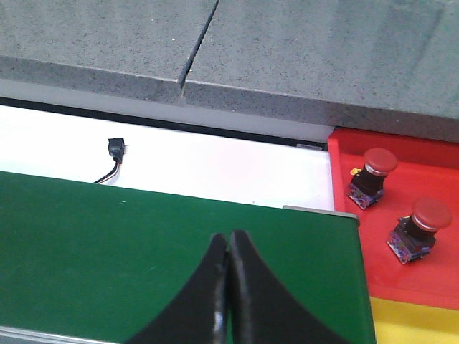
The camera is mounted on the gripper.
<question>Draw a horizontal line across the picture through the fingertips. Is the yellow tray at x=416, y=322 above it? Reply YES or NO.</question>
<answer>NO</answer>
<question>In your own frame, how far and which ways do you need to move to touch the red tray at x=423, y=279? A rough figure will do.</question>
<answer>209 millimetres right, 184 millimetres down, 223 millimetres forward</answer>
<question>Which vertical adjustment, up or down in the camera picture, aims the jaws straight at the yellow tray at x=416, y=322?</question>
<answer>Down</answer>
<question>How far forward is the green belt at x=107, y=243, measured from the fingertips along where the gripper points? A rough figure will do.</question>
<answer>177 millimetres</answer>
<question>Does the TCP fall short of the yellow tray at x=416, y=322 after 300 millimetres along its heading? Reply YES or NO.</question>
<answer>NO</answer>
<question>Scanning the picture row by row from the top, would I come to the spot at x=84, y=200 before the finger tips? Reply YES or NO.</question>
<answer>YES</answer>
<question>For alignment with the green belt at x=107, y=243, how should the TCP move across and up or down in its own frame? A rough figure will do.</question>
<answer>112 millimetres left, 110 millimetres down</answer>
